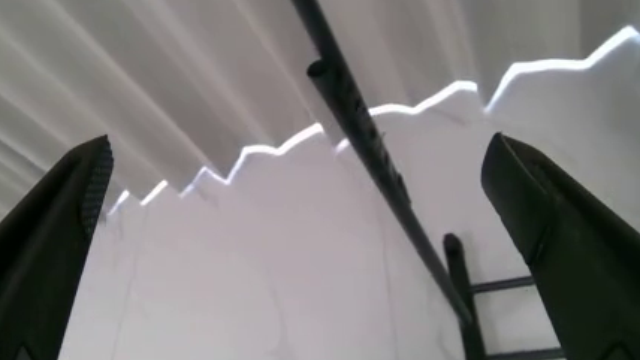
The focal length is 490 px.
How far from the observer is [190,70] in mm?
1242

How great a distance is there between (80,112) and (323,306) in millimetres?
849

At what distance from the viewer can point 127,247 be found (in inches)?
60.16

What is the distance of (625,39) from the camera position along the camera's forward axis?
3.972ft

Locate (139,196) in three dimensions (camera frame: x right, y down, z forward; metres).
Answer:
(-0.615, 0.057, 1.595)

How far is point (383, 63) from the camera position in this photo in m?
1.263

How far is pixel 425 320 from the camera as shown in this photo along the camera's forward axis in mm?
1054

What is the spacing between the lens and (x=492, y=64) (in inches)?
49.41

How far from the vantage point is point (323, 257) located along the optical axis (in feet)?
4.033

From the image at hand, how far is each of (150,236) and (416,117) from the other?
0.896 meters

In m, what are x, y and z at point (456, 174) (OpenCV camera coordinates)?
(0.326, -0.016, 1.215)

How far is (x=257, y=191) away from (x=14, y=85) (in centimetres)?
73.4

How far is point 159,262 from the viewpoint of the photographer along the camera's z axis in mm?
1438

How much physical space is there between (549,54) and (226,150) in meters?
0.902

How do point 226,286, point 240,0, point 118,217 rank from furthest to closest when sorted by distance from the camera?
point 118,217, point 226,286, point 240,0

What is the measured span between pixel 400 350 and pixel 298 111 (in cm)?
67.5

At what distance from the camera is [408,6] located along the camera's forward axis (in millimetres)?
1131

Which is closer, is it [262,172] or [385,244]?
[385,244]

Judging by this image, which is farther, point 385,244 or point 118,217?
point 118,217

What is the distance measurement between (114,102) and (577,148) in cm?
114.4

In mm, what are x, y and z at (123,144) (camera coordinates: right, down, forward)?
(-588, -107, 1387)

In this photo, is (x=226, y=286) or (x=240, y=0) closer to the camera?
(x=240, y=0)

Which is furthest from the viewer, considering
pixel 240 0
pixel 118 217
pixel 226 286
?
pixel 118 217
